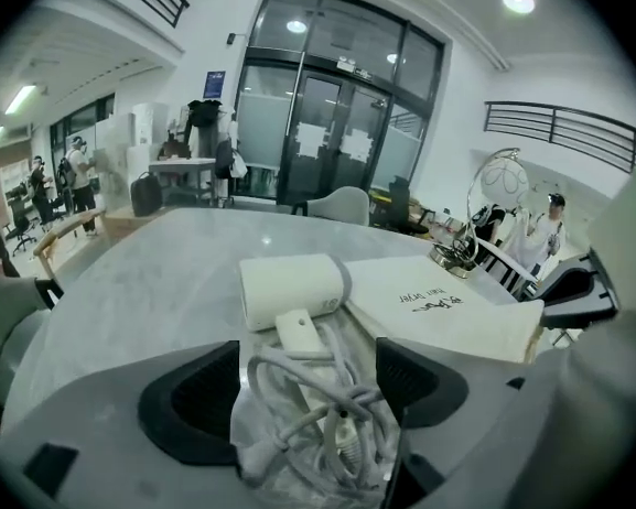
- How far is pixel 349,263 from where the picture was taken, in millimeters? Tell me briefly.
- The z-distance from the camera to pixel 349,263 is 279 millimeters.
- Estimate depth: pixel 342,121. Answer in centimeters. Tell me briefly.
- From the viewpoint of this photo, pixel 342,121 is 241.7 centimeters away.
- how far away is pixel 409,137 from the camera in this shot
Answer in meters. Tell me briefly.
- The camera is separated from pixel 409,137 by 2.690 meters.
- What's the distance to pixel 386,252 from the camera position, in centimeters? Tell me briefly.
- Pixel 386,252 appears at a camera distance of 42.4 centimeters.
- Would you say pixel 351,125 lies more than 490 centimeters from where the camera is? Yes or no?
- no
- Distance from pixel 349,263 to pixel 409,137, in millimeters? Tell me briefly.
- The vector from pixel 409,137 to pixel 349,263 has a length of 3780 millimeters.
